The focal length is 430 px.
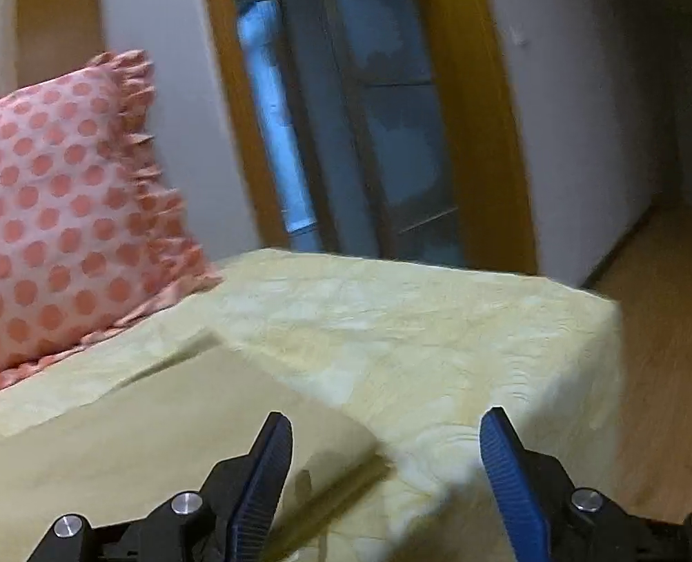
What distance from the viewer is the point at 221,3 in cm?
62.8

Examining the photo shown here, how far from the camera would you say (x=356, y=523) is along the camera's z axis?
0.112 metres

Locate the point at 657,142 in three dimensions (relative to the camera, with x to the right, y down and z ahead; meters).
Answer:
(2.459, -1.187, 2.638)

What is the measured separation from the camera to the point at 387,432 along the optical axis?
0.488 ft

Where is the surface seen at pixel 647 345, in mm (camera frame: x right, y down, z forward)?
(1084, 216, 1250)

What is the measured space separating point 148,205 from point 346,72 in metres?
0.819

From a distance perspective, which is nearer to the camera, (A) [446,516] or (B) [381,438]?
(A) [446,516]

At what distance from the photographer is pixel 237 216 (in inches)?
27.47

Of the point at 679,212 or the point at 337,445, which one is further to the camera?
the point at 679,212

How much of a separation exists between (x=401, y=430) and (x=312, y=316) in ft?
0.478

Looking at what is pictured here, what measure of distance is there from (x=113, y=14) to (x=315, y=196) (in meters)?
1.521

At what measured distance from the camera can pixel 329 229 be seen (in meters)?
2.059

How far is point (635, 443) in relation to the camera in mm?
865

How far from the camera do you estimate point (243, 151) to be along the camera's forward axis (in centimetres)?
68.9

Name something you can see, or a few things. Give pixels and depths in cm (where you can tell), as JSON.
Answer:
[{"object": "pants", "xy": [165, 436]}, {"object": "pale yellow bedspread", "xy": [442, 332], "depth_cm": 21.3}]

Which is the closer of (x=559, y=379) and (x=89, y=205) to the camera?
(x=559, y=379)

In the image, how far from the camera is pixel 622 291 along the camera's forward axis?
5.567 ft

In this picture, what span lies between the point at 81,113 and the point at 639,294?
206.3 centimetres
